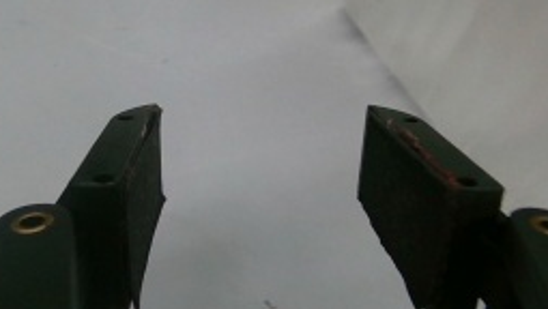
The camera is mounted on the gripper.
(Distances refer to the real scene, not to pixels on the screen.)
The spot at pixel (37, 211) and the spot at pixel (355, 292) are thirteen centimetres apart.
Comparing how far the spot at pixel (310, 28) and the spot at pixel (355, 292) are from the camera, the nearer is the spot at pixel (355, 292).
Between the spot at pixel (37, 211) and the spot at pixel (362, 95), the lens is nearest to the spot at pixel (37, 211).
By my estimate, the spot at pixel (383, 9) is twenty-one centimetres from the camera.
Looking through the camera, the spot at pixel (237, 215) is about eighteen centimetres away.
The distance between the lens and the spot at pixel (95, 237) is seven centimetres.
